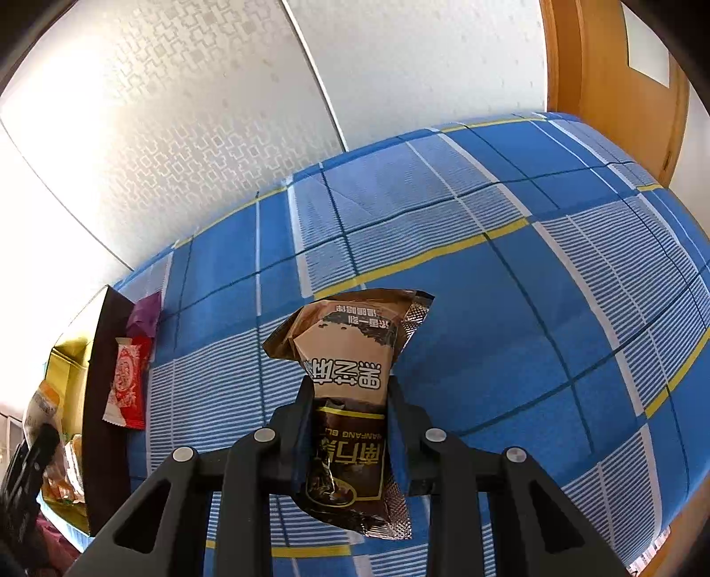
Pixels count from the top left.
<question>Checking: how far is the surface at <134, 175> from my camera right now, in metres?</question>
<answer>0.240 metres.</answer>
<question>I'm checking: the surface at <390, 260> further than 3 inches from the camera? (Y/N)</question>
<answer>Y</answer>
